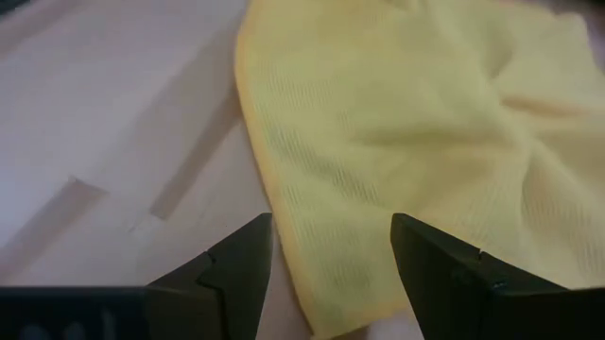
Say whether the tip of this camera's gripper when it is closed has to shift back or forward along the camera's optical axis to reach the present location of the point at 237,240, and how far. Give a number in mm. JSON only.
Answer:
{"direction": "back", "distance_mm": 30}

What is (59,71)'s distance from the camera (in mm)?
157

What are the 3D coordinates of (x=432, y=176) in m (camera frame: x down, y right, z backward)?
(0.002, 0.064, -0.152)

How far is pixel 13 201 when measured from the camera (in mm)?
121

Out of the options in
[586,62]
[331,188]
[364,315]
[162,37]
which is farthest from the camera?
[586,62]

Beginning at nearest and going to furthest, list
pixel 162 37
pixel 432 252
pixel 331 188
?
pixel 432 252 < pixel 331 188 < pixel 162 37

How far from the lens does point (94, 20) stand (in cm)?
18.1

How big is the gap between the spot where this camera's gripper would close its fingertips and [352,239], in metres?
0.027

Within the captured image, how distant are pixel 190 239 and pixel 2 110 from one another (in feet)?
0.360

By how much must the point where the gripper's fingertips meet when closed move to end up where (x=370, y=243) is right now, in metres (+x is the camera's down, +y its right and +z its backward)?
(0.013, 0.018, -0.023)

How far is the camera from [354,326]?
0.118 metres

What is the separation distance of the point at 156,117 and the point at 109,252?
0.068 m

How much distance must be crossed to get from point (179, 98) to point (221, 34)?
0.059m

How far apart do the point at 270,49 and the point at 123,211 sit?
11.8cm

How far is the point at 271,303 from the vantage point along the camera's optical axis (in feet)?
0.385

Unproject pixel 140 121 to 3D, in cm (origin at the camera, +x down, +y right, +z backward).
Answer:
(-2.5, -8.0, -15.0)

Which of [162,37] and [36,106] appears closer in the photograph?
[36,106]

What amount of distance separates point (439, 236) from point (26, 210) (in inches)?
5.96

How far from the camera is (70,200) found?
0.409 ft

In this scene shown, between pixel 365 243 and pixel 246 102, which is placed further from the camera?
pixel 246 102

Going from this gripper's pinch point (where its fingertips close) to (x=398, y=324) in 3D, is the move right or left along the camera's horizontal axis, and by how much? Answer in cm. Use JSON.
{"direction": "right", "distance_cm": 2.7}

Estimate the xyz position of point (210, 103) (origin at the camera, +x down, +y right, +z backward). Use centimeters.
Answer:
(-3.6, -5.0, -16.3)

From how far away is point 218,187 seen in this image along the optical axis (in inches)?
5.46

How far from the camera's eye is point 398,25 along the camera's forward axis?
0.650 feet

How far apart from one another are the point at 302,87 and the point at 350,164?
0.053 metres

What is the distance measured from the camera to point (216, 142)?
0.494 feet

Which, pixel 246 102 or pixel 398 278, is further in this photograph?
pixel 246 102
